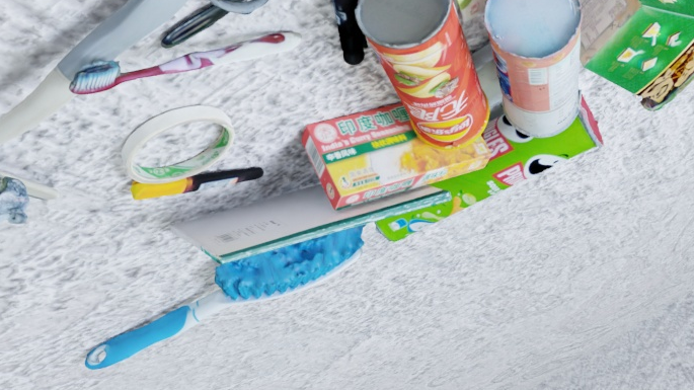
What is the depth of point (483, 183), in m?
0.88
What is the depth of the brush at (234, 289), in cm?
95.4
